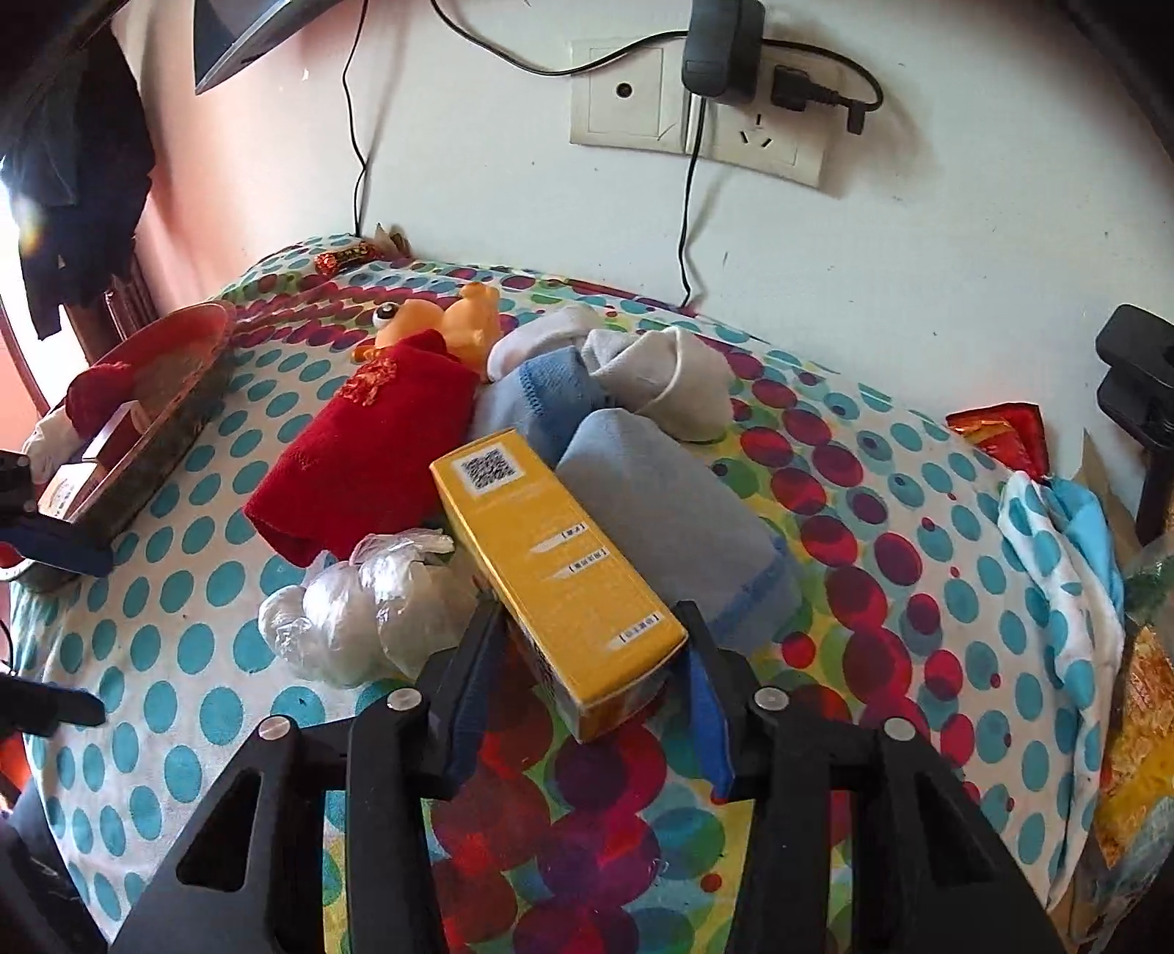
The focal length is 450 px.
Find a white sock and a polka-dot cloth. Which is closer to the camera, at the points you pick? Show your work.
White sock: pixel (569, 326), depth: about 19.0 cm
Polka-dot cloth: pixel (923, 621), depth: about 14.4 cm
Compare the depths: 14.4 < 19.0
Answer: polka-dot cloth
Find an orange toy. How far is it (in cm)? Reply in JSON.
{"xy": [470, 326], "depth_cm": 20.8}
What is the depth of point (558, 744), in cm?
12.3
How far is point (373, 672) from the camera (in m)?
0.114
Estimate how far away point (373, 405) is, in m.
0.151
